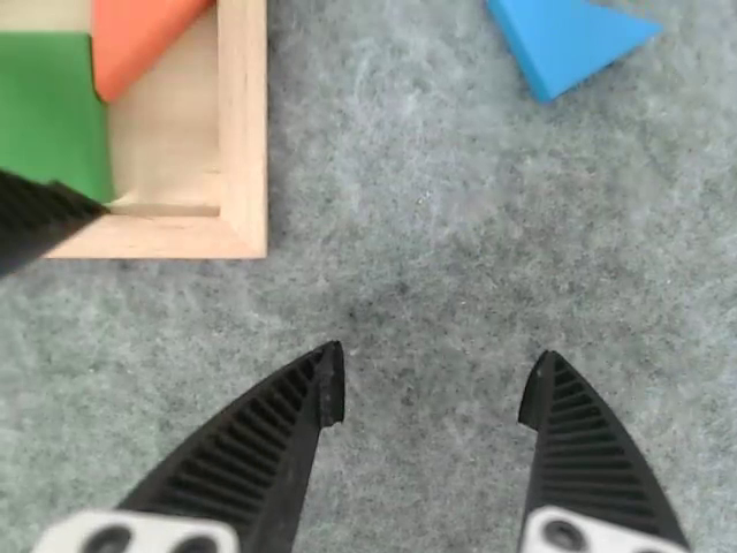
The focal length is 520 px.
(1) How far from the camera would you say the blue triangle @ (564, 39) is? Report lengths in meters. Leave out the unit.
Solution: 0.129
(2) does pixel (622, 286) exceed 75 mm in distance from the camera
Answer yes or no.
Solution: Yes.
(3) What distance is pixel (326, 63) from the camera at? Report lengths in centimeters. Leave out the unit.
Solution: 13.0
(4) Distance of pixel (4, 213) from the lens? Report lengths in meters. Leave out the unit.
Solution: 0.080
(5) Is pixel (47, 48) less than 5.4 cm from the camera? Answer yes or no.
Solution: No.
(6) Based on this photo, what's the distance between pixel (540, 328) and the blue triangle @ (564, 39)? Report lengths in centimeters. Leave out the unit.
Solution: 7.5
